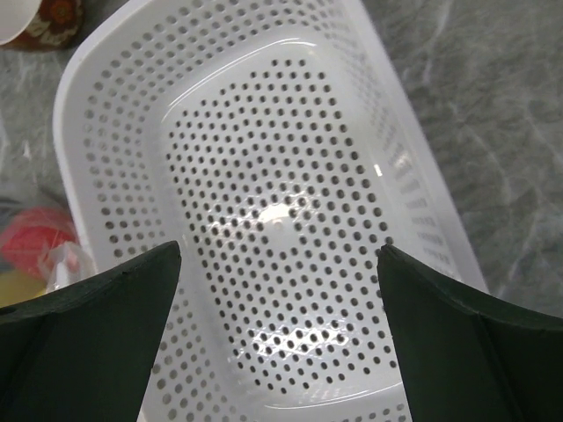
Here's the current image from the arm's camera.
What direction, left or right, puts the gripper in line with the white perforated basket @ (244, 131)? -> left
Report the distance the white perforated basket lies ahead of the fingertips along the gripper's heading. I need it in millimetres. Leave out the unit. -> 165
